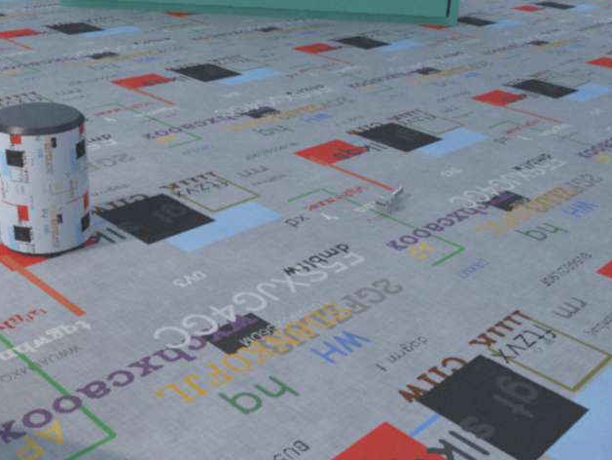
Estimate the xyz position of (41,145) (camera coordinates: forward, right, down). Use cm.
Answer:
(60.7, -20.2, -6.4)

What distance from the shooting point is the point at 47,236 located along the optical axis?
0.640 metres

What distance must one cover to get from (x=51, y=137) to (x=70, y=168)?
0.031m

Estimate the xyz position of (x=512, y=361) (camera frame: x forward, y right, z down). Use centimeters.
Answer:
(55.4, 14.2, 9.0)

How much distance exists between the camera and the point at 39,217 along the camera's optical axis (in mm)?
632

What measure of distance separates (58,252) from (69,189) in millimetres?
55

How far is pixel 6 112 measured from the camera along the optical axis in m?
0.633

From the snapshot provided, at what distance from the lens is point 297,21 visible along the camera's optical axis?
61.79 inches

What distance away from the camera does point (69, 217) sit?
2.115 feet

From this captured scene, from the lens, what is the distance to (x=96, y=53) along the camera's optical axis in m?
1.260

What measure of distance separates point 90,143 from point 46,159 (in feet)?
0.933

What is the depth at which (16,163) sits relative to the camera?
612mm

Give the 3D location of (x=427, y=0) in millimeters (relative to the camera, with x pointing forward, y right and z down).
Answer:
(1582, 243, -458)

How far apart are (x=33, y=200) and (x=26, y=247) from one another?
1.68 inches

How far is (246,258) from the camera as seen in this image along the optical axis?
26.26 inches

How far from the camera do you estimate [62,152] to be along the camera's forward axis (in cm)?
61.9
